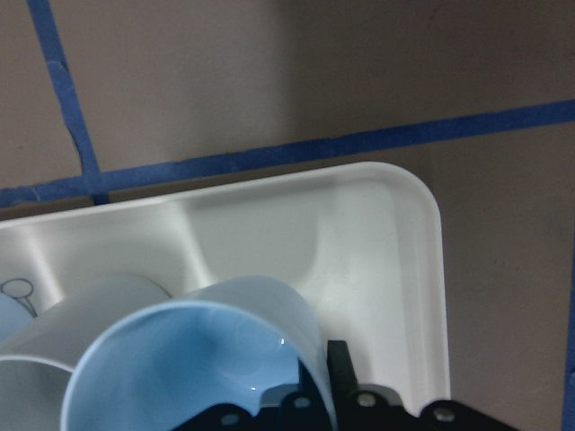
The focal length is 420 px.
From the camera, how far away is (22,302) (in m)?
0.229

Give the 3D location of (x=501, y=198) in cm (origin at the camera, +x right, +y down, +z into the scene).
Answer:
(10.5, -0.9, 20.7)

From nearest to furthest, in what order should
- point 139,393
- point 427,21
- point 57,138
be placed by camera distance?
point 139,393, point 427,21, point 57,138

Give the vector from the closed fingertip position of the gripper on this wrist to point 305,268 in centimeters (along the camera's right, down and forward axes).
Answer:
(-0.5, -3.1, 5.9)

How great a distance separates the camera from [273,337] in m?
0.200

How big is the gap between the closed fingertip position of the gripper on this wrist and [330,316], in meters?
0.069

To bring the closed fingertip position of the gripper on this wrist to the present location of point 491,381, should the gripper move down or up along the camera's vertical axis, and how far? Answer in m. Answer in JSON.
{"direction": "down", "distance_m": 0.039}

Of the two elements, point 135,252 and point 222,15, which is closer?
point 222,15

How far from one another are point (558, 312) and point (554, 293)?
0.013 metres

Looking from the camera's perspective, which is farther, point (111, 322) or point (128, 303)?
point (128, 303)

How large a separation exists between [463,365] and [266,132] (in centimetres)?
17.4

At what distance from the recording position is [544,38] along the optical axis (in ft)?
0.597

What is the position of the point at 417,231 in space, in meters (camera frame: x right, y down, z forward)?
(0.064, 0.007, 0.209)

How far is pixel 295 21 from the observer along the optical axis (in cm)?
18.2

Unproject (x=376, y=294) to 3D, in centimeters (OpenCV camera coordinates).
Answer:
(4.6, 4.1, 22.3)

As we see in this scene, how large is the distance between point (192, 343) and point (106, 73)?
130 millimetres

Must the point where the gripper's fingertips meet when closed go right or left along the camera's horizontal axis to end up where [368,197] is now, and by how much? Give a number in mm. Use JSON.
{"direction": "right", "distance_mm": 26}

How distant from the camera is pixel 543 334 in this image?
9.17 inches

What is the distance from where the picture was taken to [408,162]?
0.664 ft

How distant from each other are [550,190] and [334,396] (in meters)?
0.159

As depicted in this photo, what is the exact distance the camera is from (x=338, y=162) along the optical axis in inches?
7.99

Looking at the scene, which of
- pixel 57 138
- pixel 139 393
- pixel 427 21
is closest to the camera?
pixel 139 393

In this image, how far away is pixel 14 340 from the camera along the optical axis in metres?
0.151

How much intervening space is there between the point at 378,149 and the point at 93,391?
0.503 feet

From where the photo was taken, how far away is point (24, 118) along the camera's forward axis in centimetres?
19.9

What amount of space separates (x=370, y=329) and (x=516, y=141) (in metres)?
0.121
